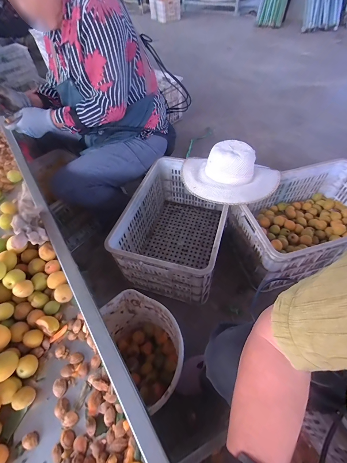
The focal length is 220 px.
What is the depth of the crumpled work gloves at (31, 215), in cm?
59.0
